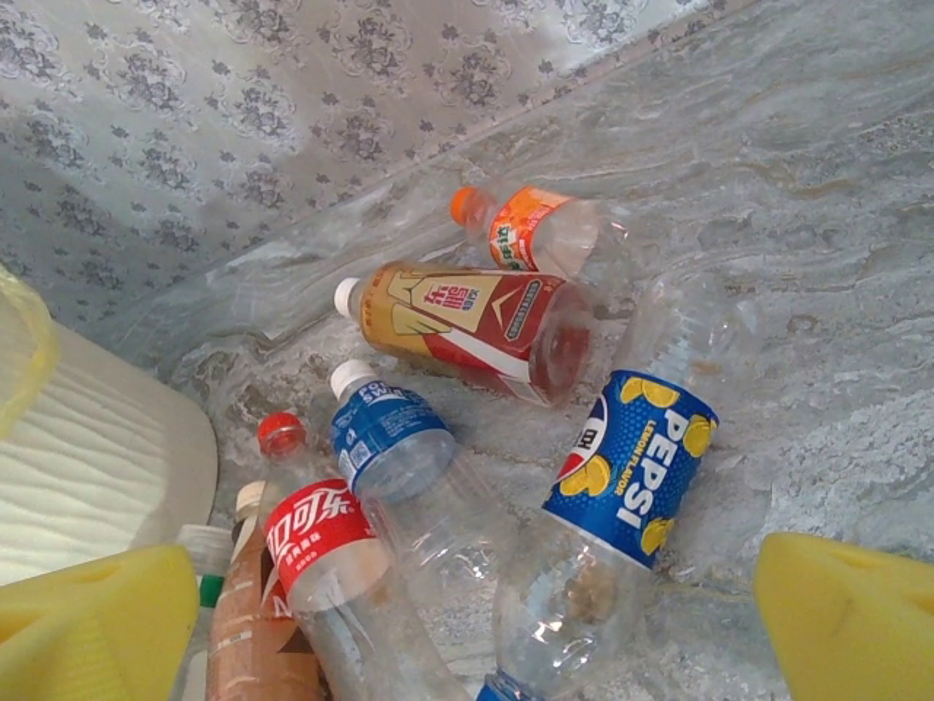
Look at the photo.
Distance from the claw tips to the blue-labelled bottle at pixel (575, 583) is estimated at 17.2 cm.
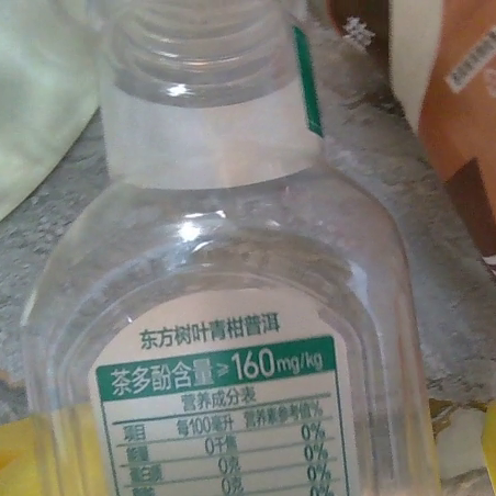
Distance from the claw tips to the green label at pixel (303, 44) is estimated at 9.2 cm.
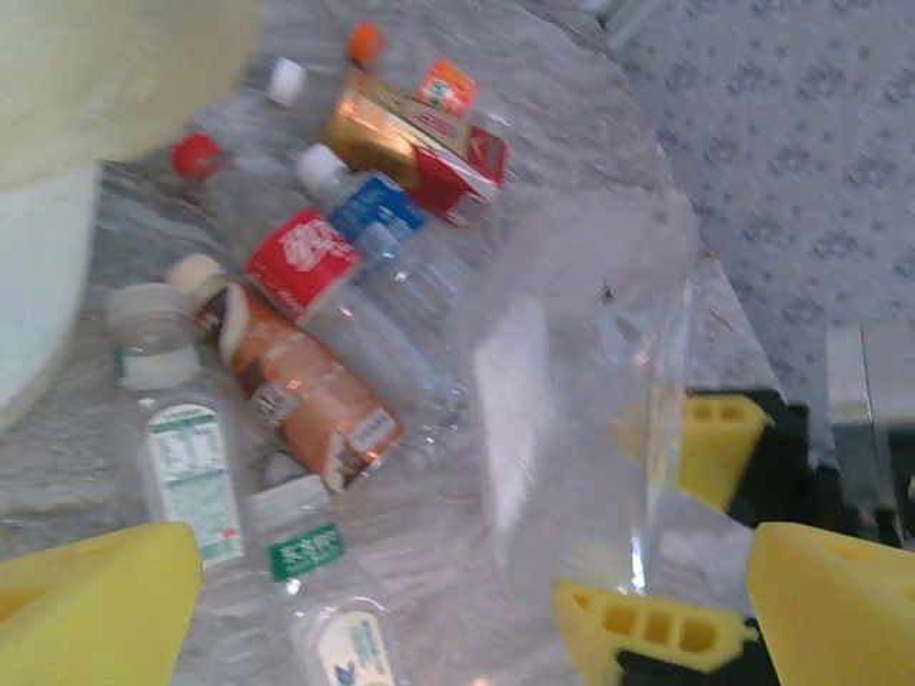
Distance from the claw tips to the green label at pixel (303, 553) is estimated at 22.8 cm.
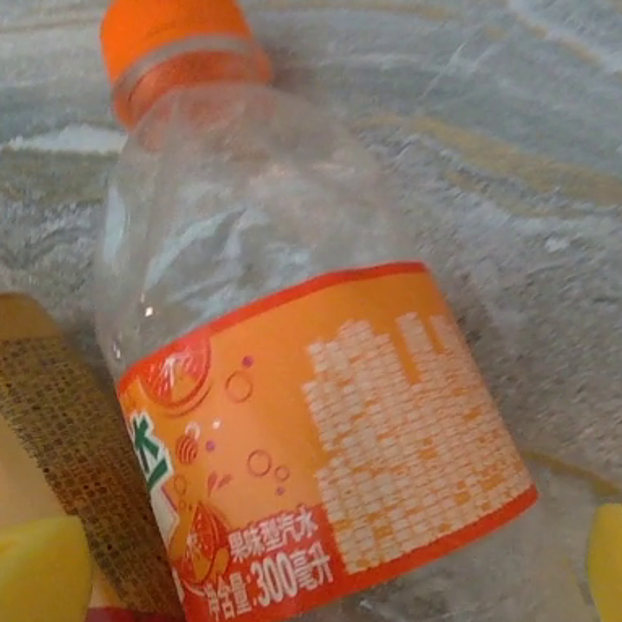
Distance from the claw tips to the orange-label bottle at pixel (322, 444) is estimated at 2.1 cm.
